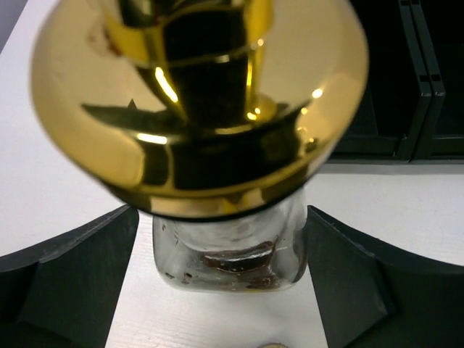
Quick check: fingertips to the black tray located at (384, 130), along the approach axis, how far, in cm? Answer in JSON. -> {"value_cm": 14.2}
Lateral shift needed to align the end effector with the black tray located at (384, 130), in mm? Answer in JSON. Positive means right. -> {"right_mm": 166}
